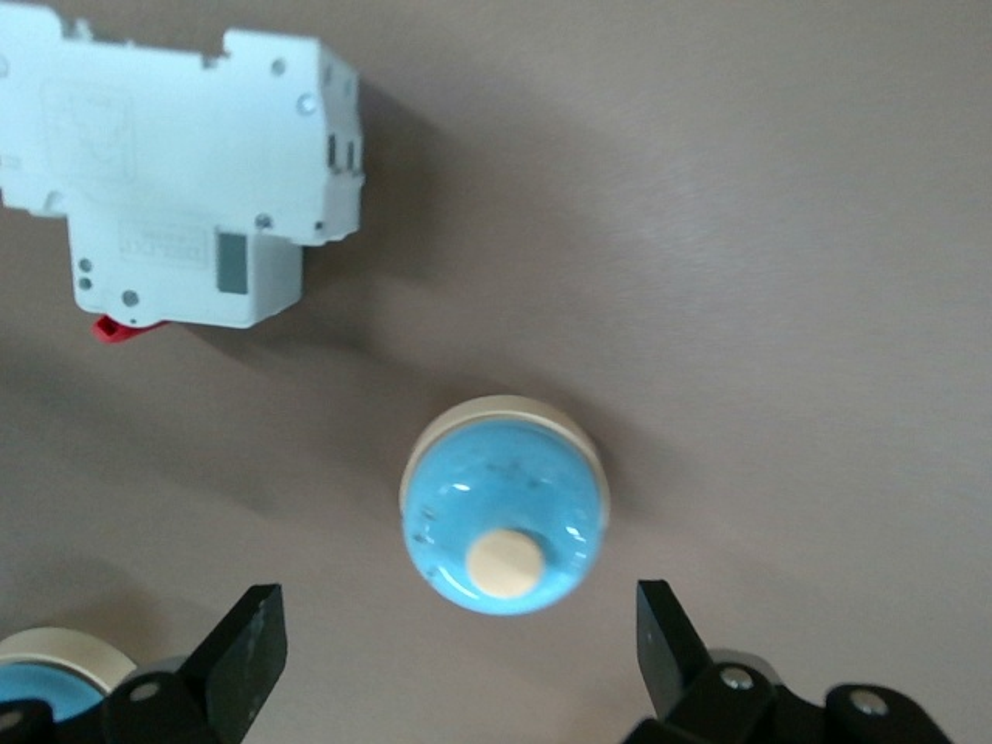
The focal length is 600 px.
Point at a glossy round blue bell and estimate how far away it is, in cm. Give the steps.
Pixel: (504, 495)
Endpoints: (504, 396), (504, 614)
Size in the image = 614 - 396 = 218 px
Physical size ~ 6.3 cm
Distance from the camera = focal length * physical size / size in the image = 600 * 6.3 / 218 = 17.3 cm
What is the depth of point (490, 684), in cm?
21.6
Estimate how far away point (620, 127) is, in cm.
16.2
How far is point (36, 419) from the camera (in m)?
0.19
